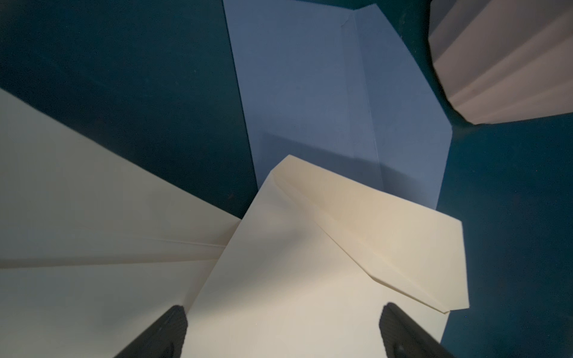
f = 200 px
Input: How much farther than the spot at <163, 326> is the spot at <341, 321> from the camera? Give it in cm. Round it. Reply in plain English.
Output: The spot at <341, 321> is 7 centimetres farther back.
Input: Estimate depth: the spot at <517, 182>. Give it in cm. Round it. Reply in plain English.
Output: The spot at <517, 182> sits about 25 centimetres away.
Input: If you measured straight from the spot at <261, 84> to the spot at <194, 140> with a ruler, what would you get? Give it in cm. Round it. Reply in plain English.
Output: ~5 centimetres
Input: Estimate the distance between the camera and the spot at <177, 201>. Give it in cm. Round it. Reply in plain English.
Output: Looks like 11 centimetres.
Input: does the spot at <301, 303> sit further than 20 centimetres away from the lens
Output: No
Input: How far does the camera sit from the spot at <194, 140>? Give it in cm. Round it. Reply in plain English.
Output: Estimated at 12 centimetres.
